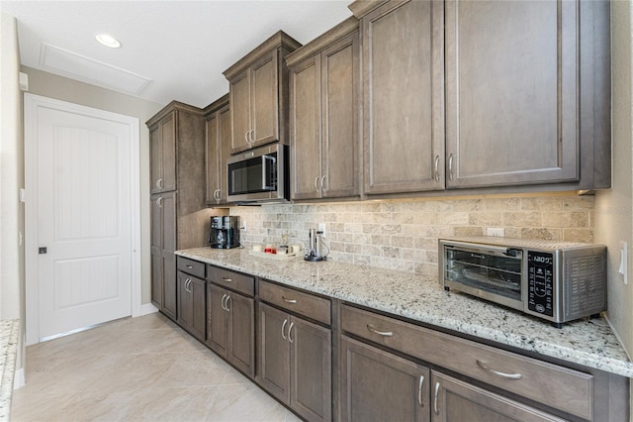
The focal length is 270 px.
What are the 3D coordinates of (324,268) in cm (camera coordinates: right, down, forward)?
(6, 43, 201)

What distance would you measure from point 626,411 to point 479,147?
1.00 metres

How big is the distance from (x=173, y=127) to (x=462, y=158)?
3.10m

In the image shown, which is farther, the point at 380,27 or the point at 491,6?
the point at 380,27

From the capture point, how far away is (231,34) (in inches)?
87.7

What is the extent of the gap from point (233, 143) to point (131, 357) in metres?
2.25

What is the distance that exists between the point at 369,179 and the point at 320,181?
0.42 m

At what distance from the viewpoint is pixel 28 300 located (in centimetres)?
279

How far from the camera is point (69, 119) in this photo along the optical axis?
305 cm

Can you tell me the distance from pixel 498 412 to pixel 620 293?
565 millimetres

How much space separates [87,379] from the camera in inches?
87.7

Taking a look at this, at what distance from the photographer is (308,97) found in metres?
2.04

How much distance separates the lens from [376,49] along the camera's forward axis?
1.63 m

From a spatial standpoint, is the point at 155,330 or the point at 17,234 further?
the point at 155,330

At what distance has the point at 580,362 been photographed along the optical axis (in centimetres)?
82

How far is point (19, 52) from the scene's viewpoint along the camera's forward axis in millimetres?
2457

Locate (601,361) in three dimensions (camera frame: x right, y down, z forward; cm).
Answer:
(82, 43, 79)

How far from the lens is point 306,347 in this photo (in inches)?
63.7

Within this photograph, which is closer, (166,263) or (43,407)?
(43,407)

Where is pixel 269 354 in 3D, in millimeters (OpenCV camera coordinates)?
(-324, 984, 1878)

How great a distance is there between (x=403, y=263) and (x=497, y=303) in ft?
2.44

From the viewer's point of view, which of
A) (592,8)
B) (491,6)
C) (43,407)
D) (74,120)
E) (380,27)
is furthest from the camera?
(74,120)

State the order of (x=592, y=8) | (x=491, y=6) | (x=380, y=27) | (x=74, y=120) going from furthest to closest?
(x=74, y=120) > (x=380, y=27) > (x=491, y=6) > (x=592, y=8)
